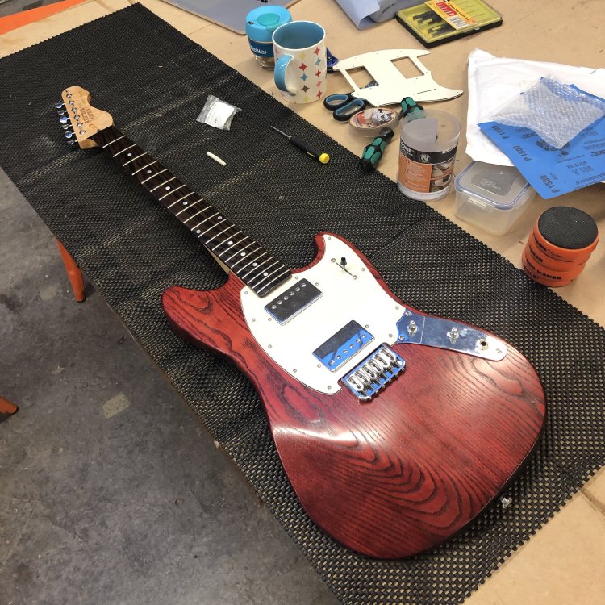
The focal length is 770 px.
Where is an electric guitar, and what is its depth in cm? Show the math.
Position in the image: (348, 373)
Edge pixels: (57, 106), (489, 502)
Size in the image = √((489 − 57)² + (502 − 106)²) = 586 px
Actual size ≈ 69.5 cm
Depth = focal length × actual size / size in the image = 770 × 69.5 / 586 = 91.3 cm
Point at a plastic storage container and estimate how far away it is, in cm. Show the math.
Position in the image: (491, 196)
Edge pixels: (456, 189), (527, 203)
Size in the image = √((527 − 456)² + (203 − 189)²) = 72 px
Actual size ≈ 10.3 cm
Depth = focal length × actual size / size in the image = 770 × 10.3 / 72 = 110.2 cm
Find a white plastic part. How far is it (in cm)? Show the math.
Position in the image: (394, 77)
Edge pixels: (334, 66), (461, 93)
Size in the image = √((461 − 334)² + (93 − 66)²) = 130 px
Actual size ≈ 21.4 cm
Depth = focal length × actual size / size in the image = 770 × 21.4 / 130 = 126.8 cm
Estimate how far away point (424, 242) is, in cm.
109.6
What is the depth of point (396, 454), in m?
0.867
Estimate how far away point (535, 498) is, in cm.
88.5
